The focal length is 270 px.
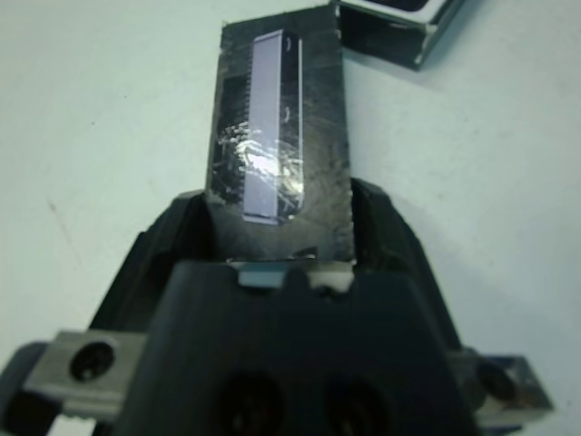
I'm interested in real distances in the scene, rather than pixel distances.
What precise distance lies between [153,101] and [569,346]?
230 mm

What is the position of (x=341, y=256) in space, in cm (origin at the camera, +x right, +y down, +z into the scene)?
(2.2, 1.3, 9.2)

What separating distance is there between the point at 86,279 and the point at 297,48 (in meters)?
0.154

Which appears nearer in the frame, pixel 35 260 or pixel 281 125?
pixel 281 125

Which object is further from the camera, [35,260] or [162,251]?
[35,260]

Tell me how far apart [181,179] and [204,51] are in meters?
0.082

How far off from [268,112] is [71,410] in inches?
4.29

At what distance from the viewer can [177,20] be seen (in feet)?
0.558

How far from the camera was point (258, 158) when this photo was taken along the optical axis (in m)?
0.109

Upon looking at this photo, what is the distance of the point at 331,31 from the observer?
0.118 metres

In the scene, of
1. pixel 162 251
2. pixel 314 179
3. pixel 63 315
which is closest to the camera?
pixel 162 251

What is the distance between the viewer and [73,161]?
0.158 meters

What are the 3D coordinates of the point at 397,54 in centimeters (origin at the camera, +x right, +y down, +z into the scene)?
(6.0, -8.3, 13.3)

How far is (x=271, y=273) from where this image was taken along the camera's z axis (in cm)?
10.2

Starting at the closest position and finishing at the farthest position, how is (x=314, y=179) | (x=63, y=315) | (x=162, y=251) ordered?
1. (x=162, y=251)
2. (x=314, y=179)
3. (x=63, y=315)

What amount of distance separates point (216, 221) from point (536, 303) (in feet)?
0.432

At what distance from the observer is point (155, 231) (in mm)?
84

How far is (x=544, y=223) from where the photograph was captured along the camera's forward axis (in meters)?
0.110

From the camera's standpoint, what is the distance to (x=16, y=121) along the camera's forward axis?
0.174 m

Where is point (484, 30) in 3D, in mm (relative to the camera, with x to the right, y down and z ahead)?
(106, -97, 133)

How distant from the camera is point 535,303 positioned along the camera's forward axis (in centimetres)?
10.4

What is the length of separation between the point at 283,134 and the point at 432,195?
7.2 centimetres
